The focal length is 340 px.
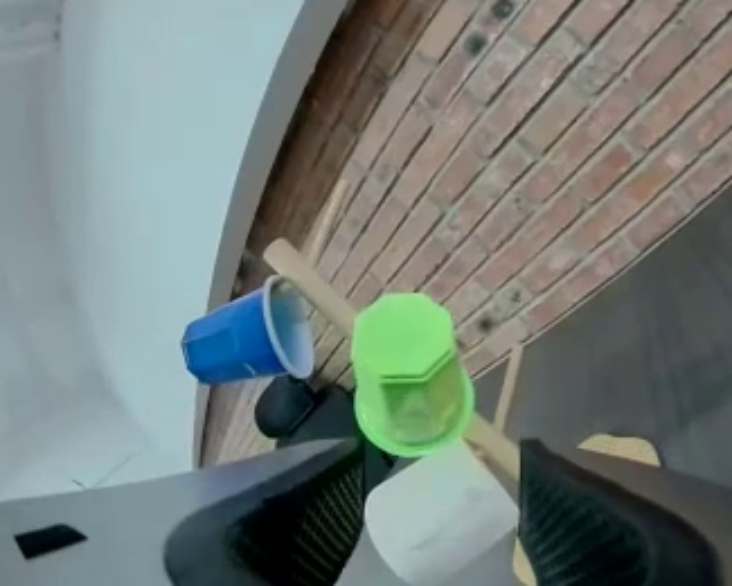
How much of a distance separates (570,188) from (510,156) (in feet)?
0.376

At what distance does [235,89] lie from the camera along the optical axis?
0.592 meters

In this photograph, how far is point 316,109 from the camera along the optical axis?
67.2 cm

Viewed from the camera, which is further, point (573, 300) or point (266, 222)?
point (266, 222)

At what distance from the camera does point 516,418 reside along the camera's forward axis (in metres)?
0.468

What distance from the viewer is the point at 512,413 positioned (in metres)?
0.493

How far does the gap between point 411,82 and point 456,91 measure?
87 mm

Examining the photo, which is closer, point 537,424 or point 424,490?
point 424,490

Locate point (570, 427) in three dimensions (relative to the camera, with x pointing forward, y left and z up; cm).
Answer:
(34.0, -23.4, -16.3)

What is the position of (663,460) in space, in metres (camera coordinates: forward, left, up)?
(0.196, -0.232, -0.144)

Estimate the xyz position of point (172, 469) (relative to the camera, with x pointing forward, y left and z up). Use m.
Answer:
(3.326, 2.107, -1.852)

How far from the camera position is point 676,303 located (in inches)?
11.81

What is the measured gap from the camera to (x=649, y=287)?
0.374 meters

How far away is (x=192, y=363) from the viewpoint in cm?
23.4

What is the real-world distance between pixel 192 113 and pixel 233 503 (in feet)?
2.785

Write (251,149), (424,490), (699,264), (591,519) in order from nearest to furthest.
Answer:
1. (591,519)
2. (424,490)
3. (699,264)
4. (251,149)

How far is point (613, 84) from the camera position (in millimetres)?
362

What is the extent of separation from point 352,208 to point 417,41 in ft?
1.182

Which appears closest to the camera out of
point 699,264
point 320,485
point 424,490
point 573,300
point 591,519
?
point 591,519

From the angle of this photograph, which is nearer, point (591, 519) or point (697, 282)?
point (591, 519)

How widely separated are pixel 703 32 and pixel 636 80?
5.07 inches

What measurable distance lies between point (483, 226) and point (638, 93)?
342 mm

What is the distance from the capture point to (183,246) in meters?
0.958
